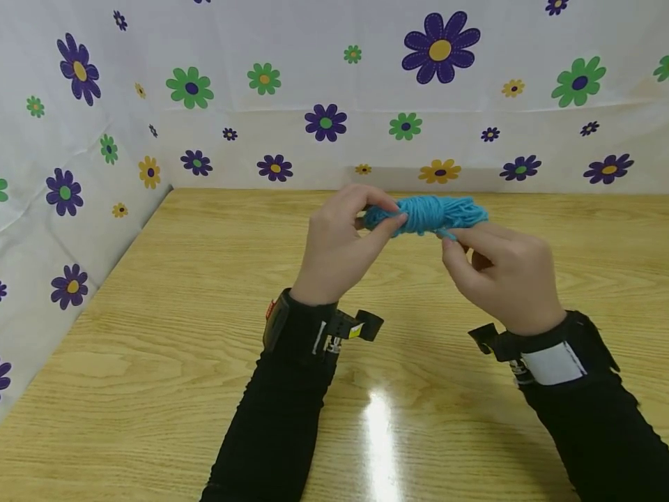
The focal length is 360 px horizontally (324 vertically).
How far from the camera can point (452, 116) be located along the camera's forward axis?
563 millimetres

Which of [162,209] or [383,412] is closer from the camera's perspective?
[383,412]

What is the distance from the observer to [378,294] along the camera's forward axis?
1.692ft

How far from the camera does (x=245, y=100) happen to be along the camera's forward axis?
1.886 ft

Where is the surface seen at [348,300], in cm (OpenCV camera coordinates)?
(2.0, 7.9, 51.2)

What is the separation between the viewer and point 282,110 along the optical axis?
58.5 cm

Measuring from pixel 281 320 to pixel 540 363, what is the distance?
0.667 feet

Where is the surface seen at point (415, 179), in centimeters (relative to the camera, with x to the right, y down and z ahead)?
(14.7, -14.7, 66.0)

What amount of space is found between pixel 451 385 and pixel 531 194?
0.462 m

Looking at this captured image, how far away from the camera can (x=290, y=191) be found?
0.708m

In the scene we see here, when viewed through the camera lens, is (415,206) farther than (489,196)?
No

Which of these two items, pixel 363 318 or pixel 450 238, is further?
pixel 363 318

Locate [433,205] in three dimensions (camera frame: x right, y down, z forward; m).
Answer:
(0.088, -0.045, 0.321)

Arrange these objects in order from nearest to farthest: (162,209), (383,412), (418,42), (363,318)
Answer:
(363,318), (383,412), (418,42), (162,209)

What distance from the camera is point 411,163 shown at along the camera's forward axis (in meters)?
0.634

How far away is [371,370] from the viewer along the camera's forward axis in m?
0.430

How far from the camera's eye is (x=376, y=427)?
38.2 cm

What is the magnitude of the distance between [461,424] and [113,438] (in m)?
0.374

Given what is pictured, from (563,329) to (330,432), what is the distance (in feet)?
0.828

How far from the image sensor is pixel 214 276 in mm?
548

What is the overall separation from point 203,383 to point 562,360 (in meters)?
0.370

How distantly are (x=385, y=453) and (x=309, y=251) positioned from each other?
0.247m

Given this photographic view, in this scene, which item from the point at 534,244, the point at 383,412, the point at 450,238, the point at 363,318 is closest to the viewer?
the point at 534,244
